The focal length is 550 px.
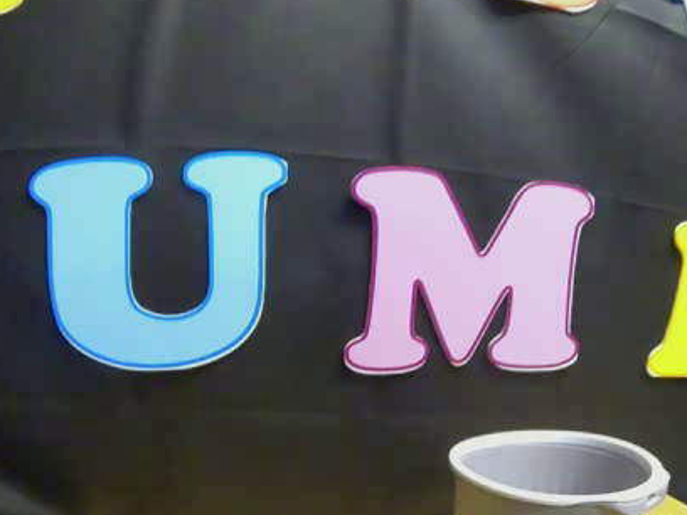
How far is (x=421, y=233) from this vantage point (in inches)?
28.81

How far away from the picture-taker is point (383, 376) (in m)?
0.733

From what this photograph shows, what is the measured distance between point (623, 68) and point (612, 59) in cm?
2.6

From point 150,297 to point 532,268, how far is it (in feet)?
1.761

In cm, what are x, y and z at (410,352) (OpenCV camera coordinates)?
(9.4, 14.9, 73.6)

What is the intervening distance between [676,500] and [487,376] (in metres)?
0.533

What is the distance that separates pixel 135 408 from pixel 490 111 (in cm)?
68.8

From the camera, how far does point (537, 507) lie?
39.9 centimetres

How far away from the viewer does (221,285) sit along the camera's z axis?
2.258ft

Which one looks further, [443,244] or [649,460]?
[443,244]

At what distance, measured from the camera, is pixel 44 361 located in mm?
646

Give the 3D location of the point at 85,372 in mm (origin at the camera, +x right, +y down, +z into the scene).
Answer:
(-354, 165, 659)

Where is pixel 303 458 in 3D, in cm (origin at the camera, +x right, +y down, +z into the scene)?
(-5.7, 32.2, 71.2)

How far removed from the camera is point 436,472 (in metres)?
0.746

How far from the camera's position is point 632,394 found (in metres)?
0.793

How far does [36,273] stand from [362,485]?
58.4cm

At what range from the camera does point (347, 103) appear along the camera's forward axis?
0.712 m

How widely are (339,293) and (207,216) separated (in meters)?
0.209

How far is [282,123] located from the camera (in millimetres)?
702

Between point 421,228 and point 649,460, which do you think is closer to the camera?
point 649,460

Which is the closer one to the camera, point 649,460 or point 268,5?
point 649,460
